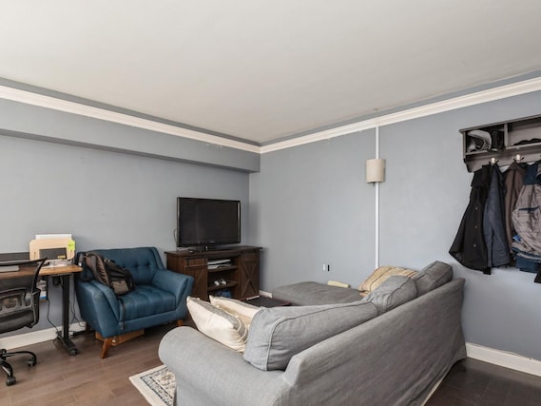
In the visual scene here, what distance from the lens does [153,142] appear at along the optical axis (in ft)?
12.4

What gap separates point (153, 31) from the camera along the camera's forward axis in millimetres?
2077

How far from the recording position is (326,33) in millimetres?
2154

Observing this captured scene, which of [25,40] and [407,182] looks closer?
[25,40]

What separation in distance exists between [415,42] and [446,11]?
328 mm

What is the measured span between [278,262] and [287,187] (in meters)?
1.17

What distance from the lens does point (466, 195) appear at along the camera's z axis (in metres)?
3.04

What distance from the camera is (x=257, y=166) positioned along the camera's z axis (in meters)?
5.05

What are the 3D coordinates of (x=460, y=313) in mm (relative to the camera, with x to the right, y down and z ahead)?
(1780, 1035, 2958)

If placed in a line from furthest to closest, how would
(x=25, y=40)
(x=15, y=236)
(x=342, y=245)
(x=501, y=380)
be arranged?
(x=342, y=245) > (x=15, y=236) > (x=501, y=380) > (x=25, y=40)

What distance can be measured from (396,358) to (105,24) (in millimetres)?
2754

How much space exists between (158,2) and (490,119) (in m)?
2.98

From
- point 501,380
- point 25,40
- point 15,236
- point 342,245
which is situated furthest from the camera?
point 342,245

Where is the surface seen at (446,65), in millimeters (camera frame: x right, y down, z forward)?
(1463, -1150, 2624)

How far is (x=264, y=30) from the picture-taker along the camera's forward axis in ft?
6.90

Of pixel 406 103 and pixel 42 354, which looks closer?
pixel 42 354

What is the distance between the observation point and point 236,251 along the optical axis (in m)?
4.46

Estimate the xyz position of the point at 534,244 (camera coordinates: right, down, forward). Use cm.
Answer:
(208, 33, 251)

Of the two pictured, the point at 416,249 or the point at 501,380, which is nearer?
the point at 501,380

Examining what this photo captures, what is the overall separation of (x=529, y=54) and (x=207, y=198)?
3847mm

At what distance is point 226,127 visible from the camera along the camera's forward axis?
427 centimetres

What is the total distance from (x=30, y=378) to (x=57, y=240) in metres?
1.30

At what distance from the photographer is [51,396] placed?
2.16 metres
